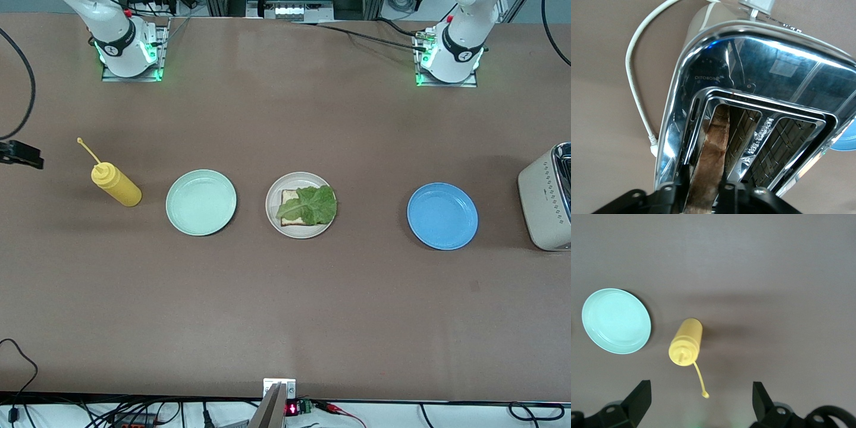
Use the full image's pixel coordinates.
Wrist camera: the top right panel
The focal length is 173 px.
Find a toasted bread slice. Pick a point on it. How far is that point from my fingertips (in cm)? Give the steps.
Where the fingertips would meet: at (704, 174), depth ≈ 16.4 cm
Toasted bread slice: at (714, 155), depth ≈ 12.7 cm
Ahead = object depth - fingertip depth = 12.7 - 16.4 = -3.7 cm
Right of the fingertips ≈ 1.0 cm
Down from the fingertips ≈ -2.8 cm
Distance = √(ahead² + right² + down²) = √((-3.7)² + 1.0² + (-2.8)²) = 4.7 cm
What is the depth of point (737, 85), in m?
0.113
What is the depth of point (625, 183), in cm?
47.1
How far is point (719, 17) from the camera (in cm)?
12.5
